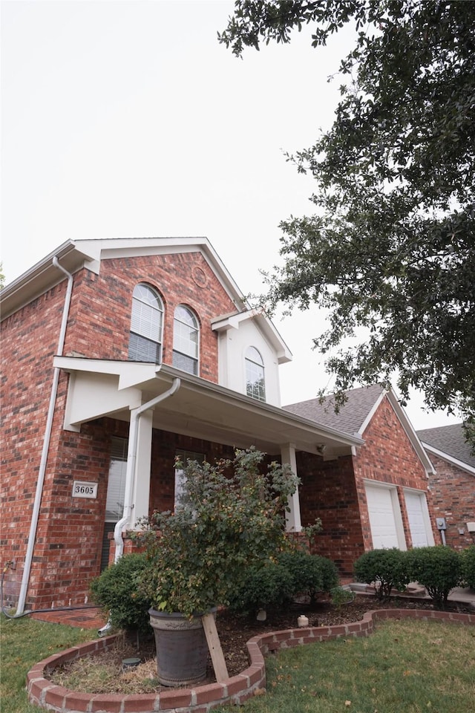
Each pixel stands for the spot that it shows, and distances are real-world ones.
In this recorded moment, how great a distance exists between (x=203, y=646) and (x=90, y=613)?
310 cm

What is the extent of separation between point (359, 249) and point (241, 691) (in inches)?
214

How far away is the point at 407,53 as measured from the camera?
15.3 feet

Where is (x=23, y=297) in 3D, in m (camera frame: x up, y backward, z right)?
(1.28, -9.30, -4.64)

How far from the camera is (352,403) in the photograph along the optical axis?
14242 mm

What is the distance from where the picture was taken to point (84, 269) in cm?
842

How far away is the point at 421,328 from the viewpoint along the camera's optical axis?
5.39 meters

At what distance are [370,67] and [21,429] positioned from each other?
7.95m

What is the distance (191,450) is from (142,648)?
479 centimetres

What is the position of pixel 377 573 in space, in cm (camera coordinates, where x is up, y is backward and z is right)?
(-371, -734, 239)

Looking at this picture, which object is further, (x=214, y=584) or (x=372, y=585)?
(x=372, y=585)

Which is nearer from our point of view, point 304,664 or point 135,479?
point 304,664

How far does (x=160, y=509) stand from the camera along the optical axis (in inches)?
329

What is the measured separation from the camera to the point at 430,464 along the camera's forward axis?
1519 centimetres

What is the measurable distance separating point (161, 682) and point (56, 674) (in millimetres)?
989

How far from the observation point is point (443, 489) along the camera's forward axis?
57.1 ft

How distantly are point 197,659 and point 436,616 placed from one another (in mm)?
4351

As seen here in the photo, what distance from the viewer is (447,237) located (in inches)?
180

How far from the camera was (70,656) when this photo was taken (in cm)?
416

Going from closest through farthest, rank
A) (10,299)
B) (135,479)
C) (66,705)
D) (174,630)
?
(66,705) < (174,630) < (135,479) < (10,299)

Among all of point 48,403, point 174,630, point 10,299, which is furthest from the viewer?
point 10,299

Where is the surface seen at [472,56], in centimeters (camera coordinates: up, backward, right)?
(303, -434, 238)

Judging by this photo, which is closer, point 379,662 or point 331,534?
point 379,662
